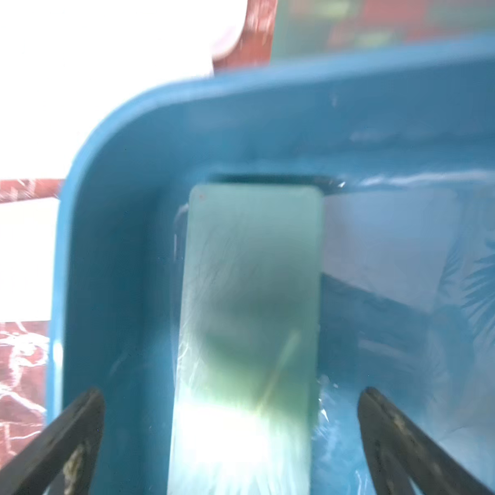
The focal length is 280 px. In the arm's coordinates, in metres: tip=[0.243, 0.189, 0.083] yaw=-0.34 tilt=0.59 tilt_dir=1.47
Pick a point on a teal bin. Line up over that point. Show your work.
Teal bin: pixel (443, 267)
Going straight down, the gripper lands at: (243, 366)
Offset right in the picture: about 0.104 m
Offset up in the picture: about 0.046 m
Picture right, in the arm's axes = (cos(yaw), sin(yaw)) = (cos(-0.34), sin(-0.34)) = (0.943, -0.333)
Picture up, in the arm's axes = (-sin(yaw), cos(yaw)) = (0.333, 0.943)
Move = offset right * picture right + offset up * picture up = 0.104 * (0.943, -0.333) + 0.046 * (0.333, 0.943) = (0.113, 0.009) m
New position = tip + move = (0.243, 0.189) + (0.113, 0.009) = (0.356, 0.198) m
Length of the move = sqrt(0.113^2 + 0.009^2) = 0.113 m
Lined up before the move (within 0.02 m)? 0.113 >= 0.02, so no
